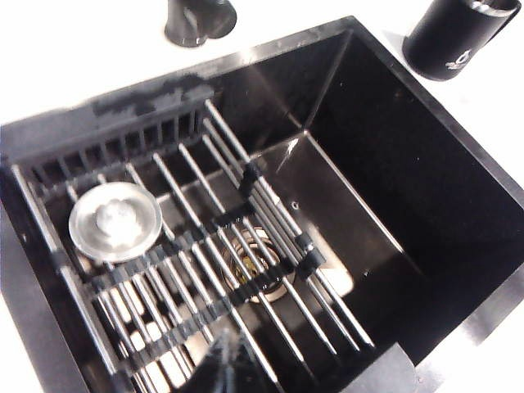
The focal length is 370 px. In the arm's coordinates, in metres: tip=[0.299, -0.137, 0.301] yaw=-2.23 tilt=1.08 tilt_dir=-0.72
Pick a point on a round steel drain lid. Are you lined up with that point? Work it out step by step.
Round steel drain lid: at (115, 222)
Spot straight below the gripper: below the image
Offset right in the image ~ -0.113 m
Offset up in the image ~ 0.156 m
Image right, in the arm's axes = (cos(yaw), sin(yaw)) = (cos(-2.23), sin(-2.23)) = (-0.612, -0.790)
Image up, in the arm's axes = (-sin(yaw), cos(yaw)) = (0.790, -0.612)
Move = offset right * image right + offset up * image up = -0.113 * (-0.612, -0.790) + 0.156 * (0.790, -0.612) = (0.192, -0.006) m
Target = tip + move = (0.299, -0.137) + (0.192, -0.006) = (0.491, -0.143) m
Distance to move = sqrt(0.192**2 + (-0.006)**2) = 0.192 m
Lined up (within 0.02 m)? 0.192 >= 0.02, so no
